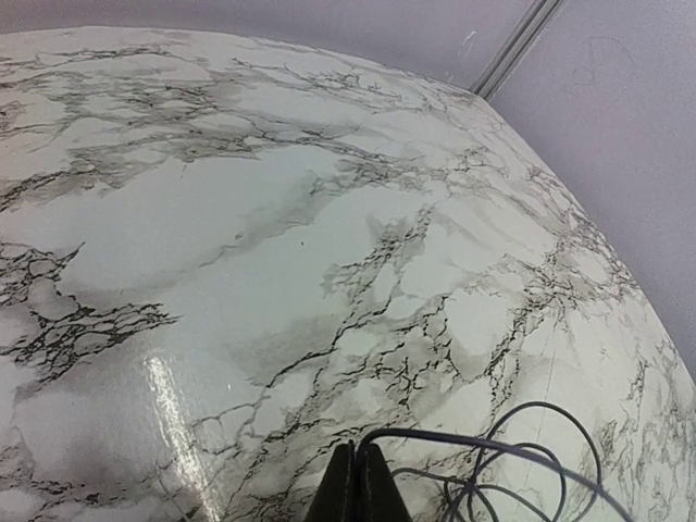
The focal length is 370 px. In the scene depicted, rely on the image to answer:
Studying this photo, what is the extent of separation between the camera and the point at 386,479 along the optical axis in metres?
0.072

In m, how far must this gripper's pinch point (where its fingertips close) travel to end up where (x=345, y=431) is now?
0.049

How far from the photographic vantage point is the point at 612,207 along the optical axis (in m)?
0.485

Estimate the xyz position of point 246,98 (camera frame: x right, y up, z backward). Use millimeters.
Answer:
(-83, 131, -254)

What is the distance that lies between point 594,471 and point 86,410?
0.913 ft

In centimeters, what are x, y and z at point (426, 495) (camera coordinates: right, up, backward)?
(3.1, -9.7, -13.5)

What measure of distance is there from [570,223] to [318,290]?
37.2 cm

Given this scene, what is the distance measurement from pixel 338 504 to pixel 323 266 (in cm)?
13.3

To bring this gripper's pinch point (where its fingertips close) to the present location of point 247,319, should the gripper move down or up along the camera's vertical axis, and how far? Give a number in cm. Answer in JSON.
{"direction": "up", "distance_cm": 3.1}

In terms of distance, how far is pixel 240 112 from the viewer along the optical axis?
239 millimetres

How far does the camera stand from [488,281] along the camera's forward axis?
245 millimetres

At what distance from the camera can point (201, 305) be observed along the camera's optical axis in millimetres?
145

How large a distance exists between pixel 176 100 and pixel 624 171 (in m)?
0.602

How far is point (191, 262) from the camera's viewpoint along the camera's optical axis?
6.09 inches

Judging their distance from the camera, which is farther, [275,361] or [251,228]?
[251,228]

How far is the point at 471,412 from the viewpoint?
0.563 feet

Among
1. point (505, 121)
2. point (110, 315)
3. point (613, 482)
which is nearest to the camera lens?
point (110, 315)

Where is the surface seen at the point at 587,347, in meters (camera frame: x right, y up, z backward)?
(0.193, -0.066, -0.258)

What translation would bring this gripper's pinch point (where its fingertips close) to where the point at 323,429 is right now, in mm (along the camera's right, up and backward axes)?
(-13, -11, -44)

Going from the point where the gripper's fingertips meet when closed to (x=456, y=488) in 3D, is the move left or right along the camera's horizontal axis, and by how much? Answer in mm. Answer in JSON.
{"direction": "right", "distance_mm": 45}

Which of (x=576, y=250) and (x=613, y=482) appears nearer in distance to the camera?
(x=613, y=482)

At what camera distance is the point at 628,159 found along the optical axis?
45.0 centimetres

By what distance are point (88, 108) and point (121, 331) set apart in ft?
0.532

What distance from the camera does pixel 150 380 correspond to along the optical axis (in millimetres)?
117

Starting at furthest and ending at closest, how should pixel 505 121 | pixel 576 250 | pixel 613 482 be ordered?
pixel 505 121 > pixel 576 250 > pixel 613 482

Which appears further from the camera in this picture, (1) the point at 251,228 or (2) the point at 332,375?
(1) the point at 251,228

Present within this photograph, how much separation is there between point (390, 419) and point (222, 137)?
191mm
